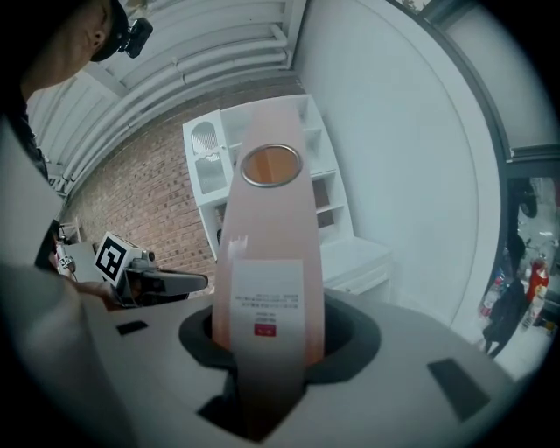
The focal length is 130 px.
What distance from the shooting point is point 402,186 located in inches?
21.69

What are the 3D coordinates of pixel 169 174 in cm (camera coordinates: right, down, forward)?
(-105.9, -45.6, 100.2)

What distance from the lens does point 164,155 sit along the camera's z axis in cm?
97.2

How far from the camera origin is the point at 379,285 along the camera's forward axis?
2.088 feet

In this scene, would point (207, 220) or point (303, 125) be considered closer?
point (207, 220)

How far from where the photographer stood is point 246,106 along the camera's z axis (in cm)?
75.7

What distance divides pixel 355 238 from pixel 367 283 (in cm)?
36.1

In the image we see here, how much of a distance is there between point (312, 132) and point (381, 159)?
0.511 m

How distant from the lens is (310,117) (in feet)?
2.956

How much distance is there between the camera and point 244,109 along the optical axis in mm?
788

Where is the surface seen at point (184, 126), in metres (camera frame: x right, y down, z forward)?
(-0.696, -0.693, 0.704)

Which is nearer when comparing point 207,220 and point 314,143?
point 207,220

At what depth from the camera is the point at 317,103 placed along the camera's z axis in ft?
3.261

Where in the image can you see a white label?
(266, 301)

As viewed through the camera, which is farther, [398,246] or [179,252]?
[179,252]

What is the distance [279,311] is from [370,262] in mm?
665

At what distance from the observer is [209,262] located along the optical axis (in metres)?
1.131

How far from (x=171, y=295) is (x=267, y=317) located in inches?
7.84

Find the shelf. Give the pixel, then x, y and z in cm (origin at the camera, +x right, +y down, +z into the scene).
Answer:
[325, 171], at (30.4, -35.1, 84.8)
